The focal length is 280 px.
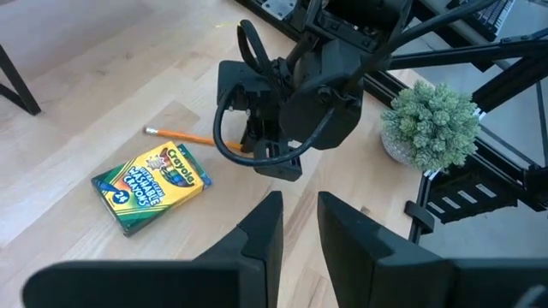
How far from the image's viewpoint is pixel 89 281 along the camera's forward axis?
0.036 metres

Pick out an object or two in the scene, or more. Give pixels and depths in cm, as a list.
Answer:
- crayon box (151, 186): 31.3 cm

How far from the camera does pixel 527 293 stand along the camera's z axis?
0.036 meters

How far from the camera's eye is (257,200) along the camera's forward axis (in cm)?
37.9

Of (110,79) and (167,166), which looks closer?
(167,166)

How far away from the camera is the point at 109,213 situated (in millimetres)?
310

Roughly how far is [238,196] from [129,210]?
0.132 metres

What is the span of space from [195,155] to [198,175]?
0.051m

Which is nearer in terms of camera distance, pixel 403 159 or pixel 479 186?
pixel 403 159

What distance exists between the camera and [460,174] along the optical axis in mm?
608

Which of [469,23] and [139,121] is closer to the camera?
[139,121]

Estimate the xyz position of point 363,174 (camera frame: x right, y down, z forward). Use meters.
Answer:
(0.147, 0.031, 0.467)

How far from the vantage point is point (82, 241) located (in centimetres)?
28.9

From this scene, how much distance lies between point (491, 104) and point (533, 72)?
72 millimetres

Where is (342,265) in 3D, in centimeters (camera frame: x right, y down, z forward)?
(1.9, 3.1, 7.8)

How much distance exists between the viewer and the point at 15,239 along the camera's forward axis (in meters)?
0.271

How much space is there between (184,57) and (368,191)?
37.3 cm

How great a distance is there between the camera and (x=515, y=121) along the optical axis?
8.322 ft
